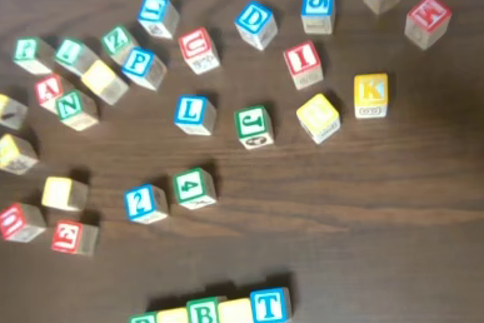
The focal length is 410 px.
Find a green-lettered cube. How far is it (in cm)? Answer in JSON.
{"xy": [195, 194], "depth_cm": 39.0}
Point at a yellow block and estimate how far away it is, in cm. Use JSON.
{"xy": [234, 311], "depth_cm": 36.4}
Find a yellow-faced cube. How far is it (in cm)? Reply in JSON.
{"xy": [318, 115], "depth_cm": 38.1}
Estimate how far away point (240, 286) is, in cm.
39.8
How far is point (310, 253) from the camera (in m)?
0.390
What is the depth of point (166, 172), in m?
0.435
